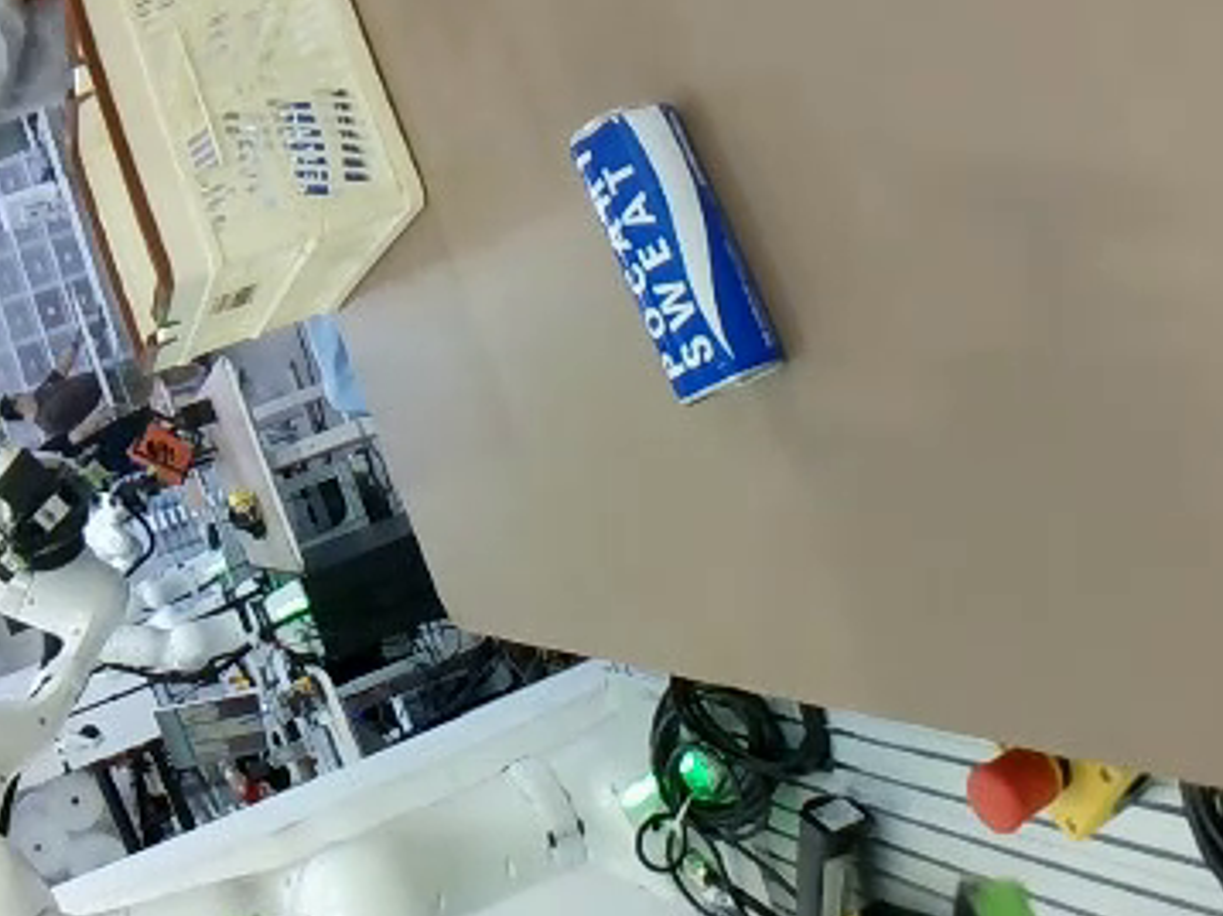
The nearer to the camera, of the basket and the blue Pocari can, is the blue Pocari can.
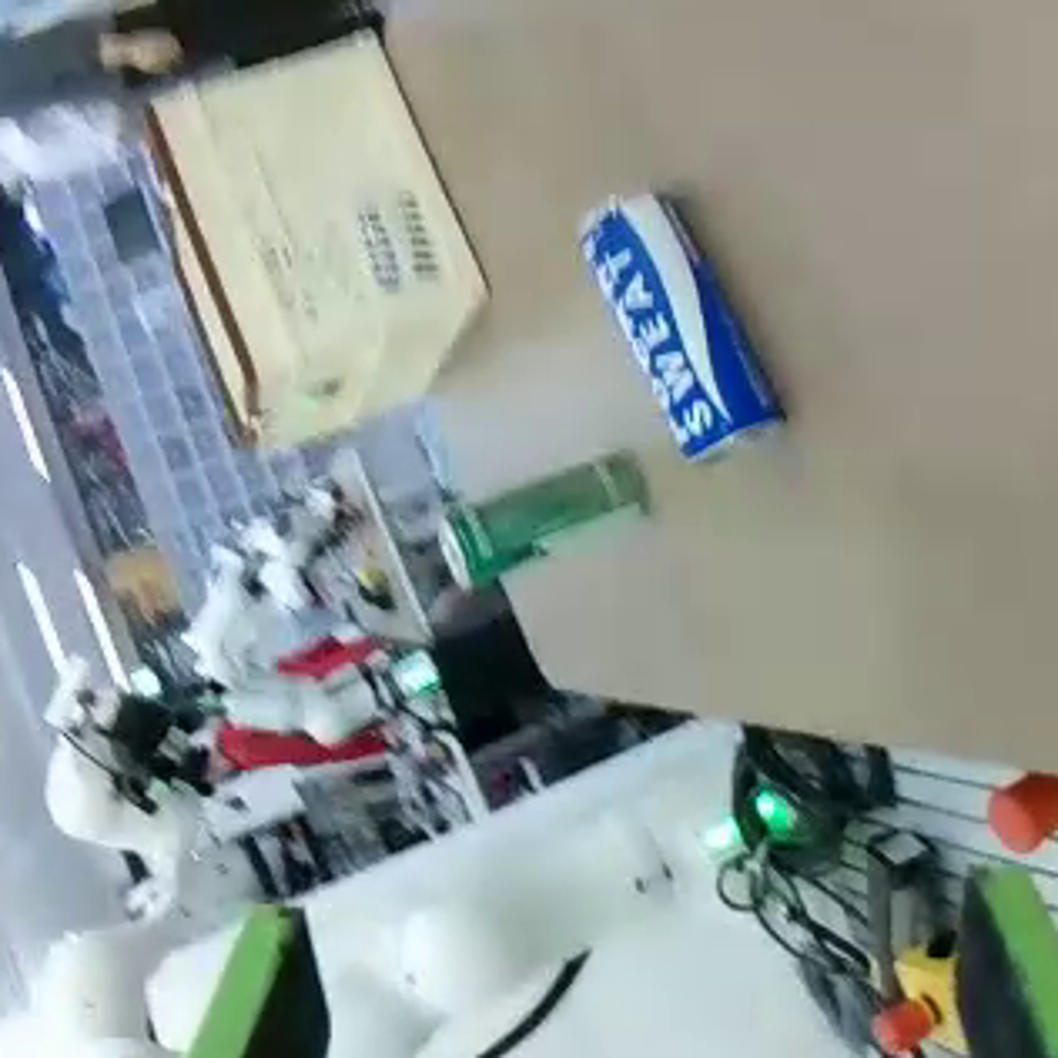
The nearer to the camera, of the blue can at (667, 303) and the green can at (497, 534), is the blue can.
